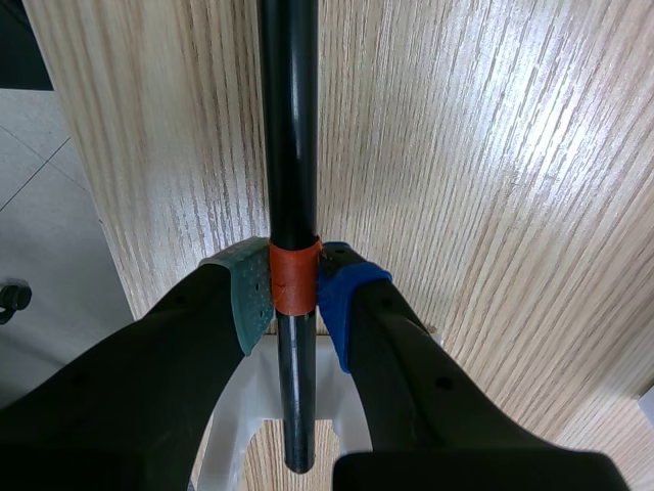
<question>Which object, the spot at pixel (63, 432) or the wooden bench near (461, 152), has more distance to the camera?</question>
<answer>The wooden bench near (461, 152).</answer>
<question>Who is nearer to the camera, the slim black charging rod near (290, 122) or the spot at pixel (126, 389)?</question>
<answer>The spot at pixel (126, 389).</answer>
<question>Please tell me the depth of the spot at pixel (439, 343) as seen from the camera.</question>
<answer>Around 0.154m.</answer>
